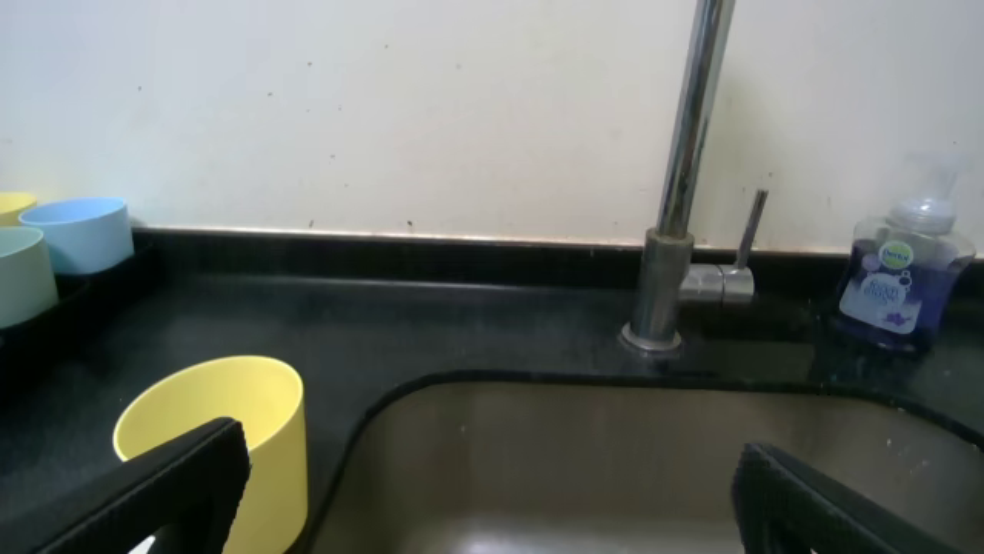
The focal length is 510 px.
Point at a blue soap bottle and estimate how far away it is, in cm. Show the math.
Pixel: (910, 254)
Edge pixels: (867, 342), (953, 160)
Size in pixels = sqrt((953 - 867)**2 + (342 - 160)**2) = 201 px
Actual size ~ 16.1 cm
Depth = focal length * actual size / size in pixels = 510 * 16.1 / 201 = 40.9 cm
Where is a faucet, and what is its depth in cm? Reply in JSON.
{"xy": [674, 282], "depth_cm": 39.5}
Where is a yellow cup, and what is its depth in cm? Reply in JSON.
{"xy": [243, 387], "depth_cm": 26.8}
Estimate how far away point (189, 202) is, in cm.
49.6
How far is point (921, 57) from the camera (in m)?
0.43
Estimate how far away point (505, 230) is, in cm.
50.1
